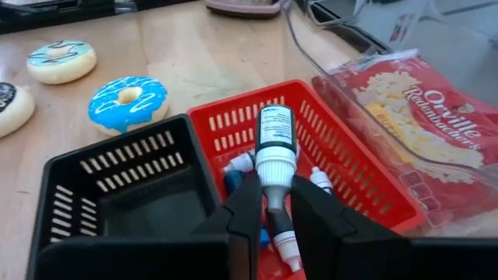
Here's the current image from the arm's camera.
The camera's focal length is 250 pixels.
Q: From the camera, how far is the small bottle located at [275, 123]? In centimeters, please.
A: About 11.9 centimeters.
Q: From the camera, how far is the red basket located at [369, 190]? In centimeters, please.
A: About 18.1 centimeters.
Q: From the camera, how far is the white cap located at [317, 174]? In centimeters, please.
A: About 22.0 centimeters.
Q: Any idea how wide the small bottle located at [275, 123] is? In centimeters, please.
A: Looks like 1.8 centimeters.
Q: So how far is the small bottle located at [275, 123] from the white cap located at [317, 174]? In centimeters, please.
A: About 11.7 centimeters.
